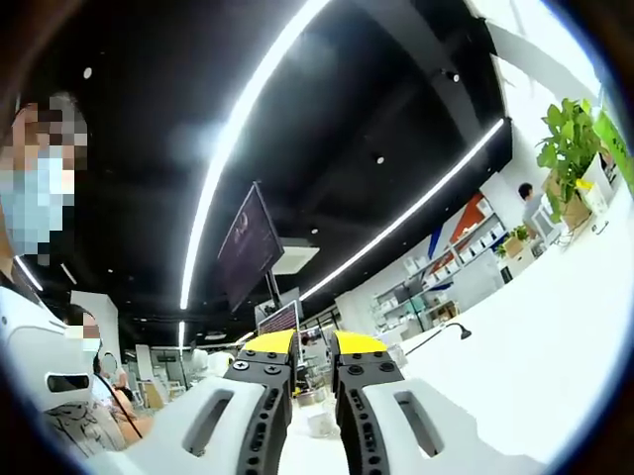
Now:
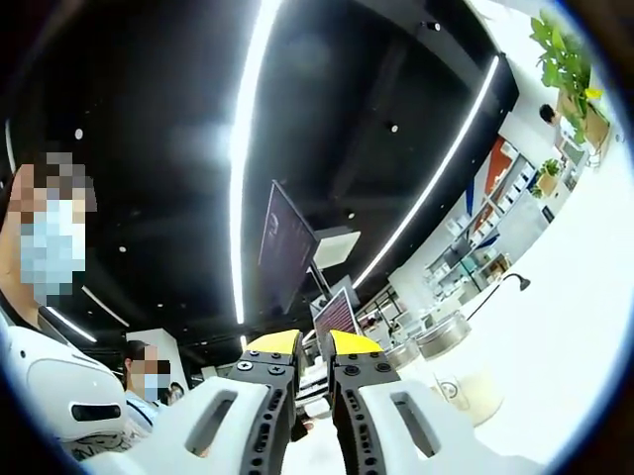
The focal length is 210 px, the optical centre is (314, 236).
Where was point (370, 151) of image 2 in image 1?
[350, 176]
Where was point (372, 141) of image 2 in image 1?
[355, 166]
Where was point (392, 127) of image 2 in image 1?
[378, 158]
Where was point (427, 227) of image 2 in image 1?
[385, 259]
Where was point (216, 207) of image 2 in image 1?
[189, 188]
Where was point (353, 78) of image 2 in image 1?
[357, 103]
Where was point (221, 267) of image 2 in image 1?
[177, 249]
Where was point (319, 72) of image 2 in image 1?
[328, 88]
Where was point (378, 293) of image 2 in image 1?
[322, 311]
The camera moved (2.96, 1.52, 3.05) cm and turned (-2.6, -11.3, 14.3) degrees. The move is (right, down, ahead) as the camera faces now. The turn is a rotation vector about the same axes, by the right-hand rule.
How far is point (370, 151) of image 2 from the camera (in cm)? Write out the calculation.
In image 1: (350, 176)
Lens distortion: too large to triangulate
Estimated depth ≈ 251.0 cm
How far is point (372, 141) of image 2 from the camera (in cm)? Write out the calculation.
In image 1: (355, 166)
Lens distortion: too large to triangulate
Estimated depth ≈ 238.9 cm
